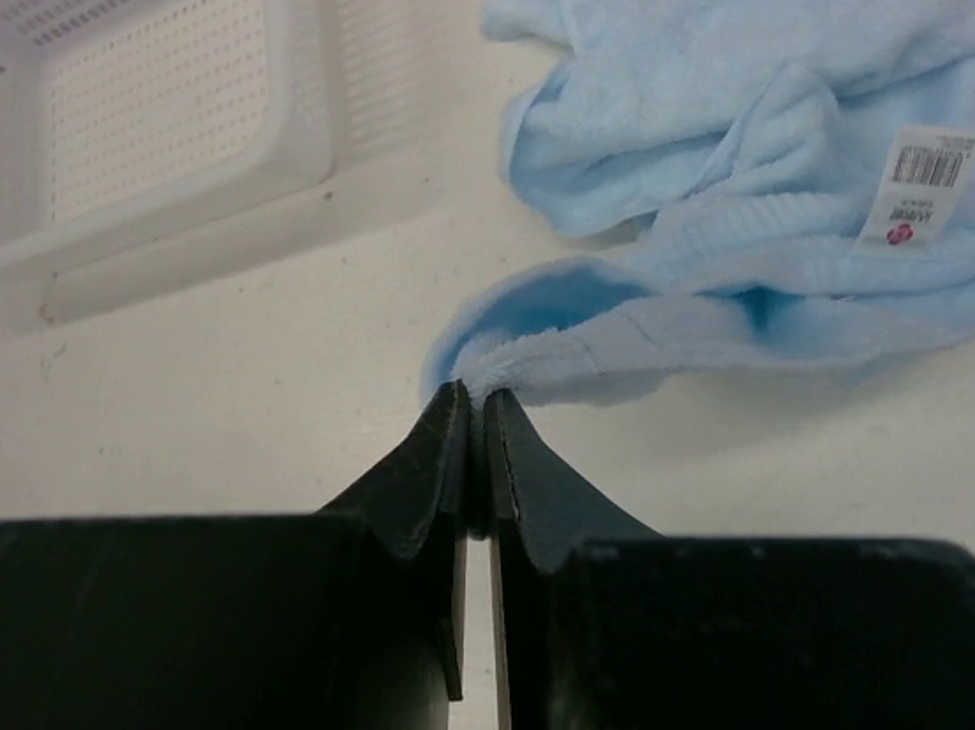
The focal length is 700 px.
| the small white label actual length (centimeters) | 5 |
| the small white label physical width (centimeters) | 3 |
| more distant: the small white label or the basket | basket |
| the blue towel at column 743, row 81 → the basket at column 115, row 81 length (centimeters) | 48 |
